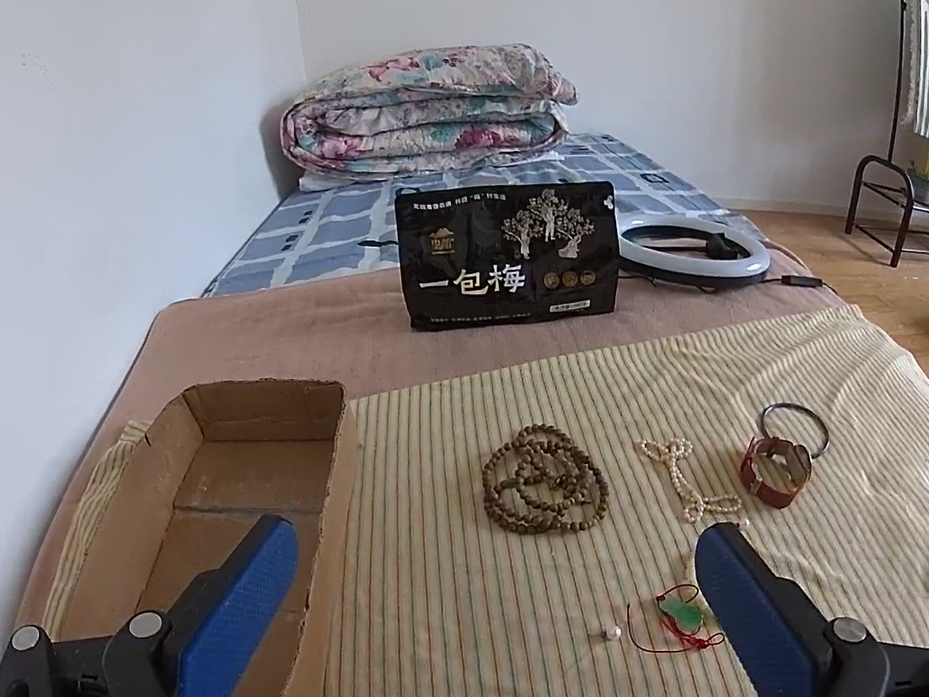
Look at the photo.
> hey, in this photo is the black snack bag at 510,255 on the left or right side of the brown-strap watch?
left
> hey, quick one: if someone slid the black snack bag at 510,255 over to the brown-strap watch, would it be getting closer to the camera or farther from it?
closer
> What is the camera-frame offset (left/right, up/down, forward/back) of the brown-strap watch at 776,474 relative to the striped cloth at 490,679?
right: 23.2 cm / up: 9.8 cm / forward: 9.8 cm
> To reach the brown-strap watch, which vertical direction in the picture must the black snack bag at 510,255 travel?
down
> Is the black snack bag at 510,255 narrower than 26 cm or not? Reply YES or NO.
YES
